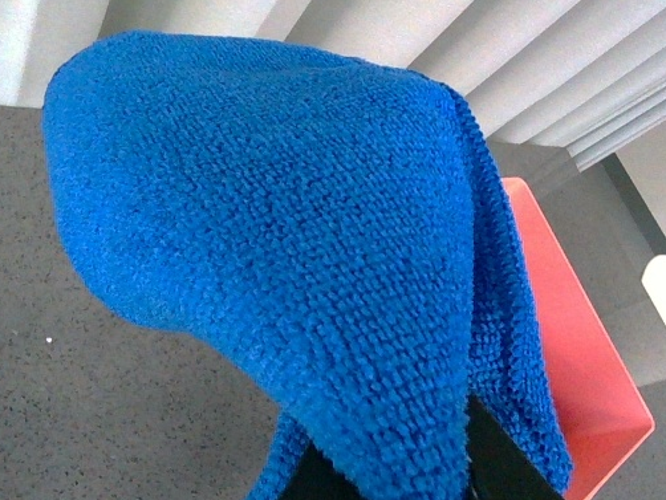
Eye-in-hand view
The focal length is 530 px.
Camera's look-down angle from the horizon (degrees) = 43 degrees
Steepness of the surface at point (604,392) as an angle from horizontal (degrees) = 86 degrees
